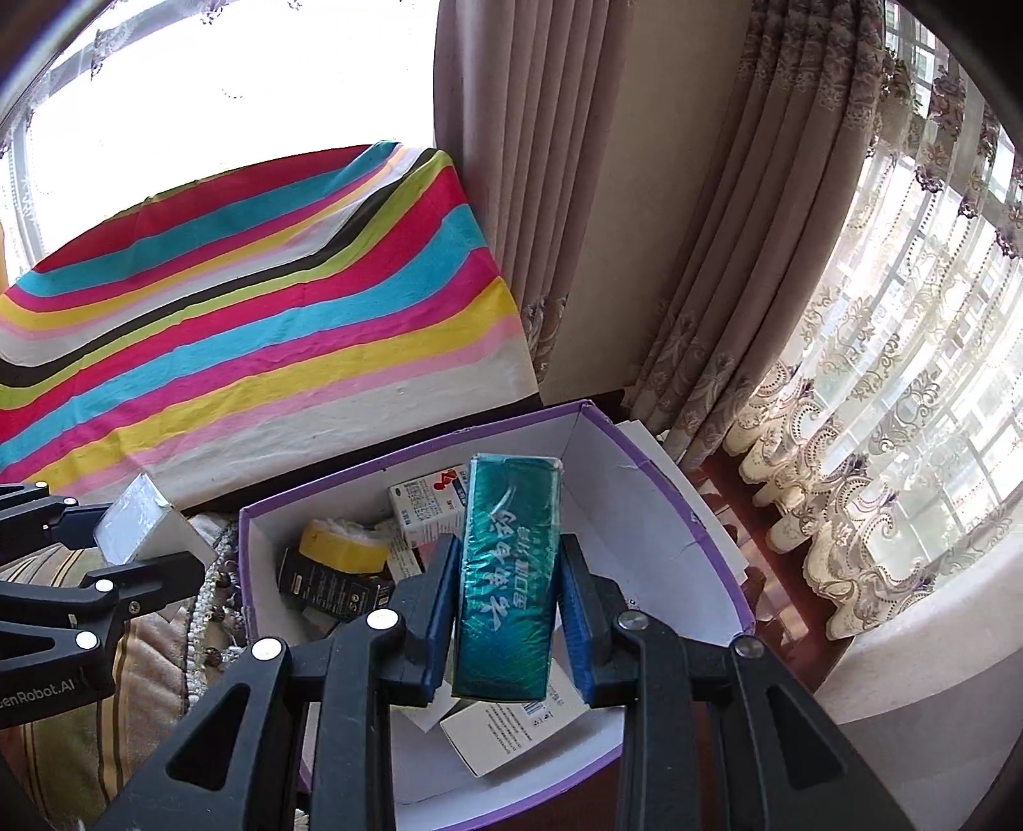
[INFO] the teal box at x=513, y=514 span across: 2.5 cm
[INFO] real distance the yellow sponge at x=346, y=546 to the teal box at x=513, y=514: 20.6 cm
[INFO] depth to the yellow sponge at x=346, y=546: 26.4 cm
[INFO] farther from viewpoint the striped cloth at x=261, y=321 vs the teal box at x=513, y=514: the striped cloth
